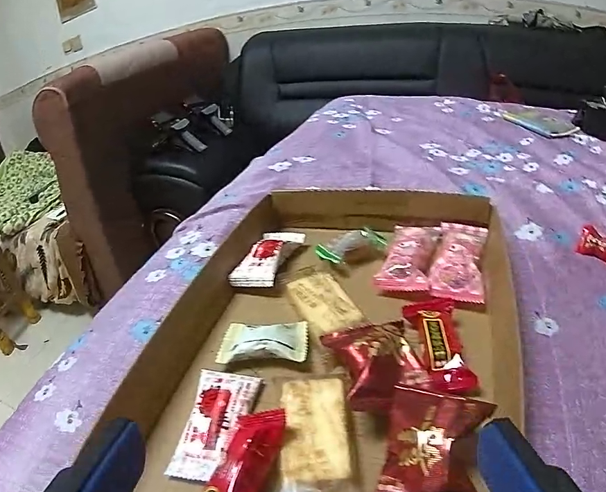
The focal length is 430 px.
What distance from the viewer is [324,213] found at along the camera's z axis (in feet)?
1.287

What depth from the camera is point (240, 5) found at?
69.18 inches

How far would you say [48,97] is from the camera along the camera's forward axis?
108.8cm

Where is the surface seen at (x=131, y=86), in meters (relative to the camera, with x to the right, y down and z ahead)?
(-0.580, -0.559, 1.306)

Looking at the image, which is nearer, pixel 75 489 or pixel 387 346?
pixel 75 489

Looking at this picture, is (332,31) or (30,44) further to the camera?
(30,44)

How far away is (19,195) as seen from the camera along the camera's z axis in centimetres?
180.0

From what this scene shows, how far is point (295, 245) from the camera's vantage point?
362 millimetres

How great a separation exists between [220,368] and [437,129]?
0.504 meters

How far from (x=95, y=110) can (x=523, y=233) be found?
126.4 cm

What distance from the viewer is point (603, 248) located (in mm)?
307

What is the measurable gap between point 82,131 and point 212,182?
0.463 meters

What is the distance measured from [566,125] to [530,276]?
1.442ft

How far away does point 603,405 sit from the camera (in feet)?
0.643

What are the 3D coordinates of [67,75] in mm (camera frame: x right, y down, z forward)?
(-735, -559, 1125)

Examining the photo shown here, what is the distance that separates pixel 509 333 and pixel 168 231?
1382 mm

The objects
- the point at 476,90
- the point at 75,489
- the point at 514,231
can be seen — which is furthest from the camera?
the point at 476,90

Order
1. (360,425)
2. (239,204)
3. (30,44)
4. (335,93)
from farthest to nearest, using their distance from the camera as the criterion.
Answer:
(30,44)
(335,93)
(239,204)
(360,425)

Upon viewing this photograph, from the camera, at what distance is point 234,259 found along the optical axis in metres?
0.340

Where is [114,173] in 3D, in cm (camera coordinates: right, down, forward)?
(-62.5, -25.5, 131.7)

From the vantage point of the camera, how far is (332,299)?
29.1cm

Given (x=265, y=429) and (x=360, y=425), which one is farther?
(x=360, y=425)

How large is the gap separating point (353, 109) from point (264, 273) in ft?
1.651
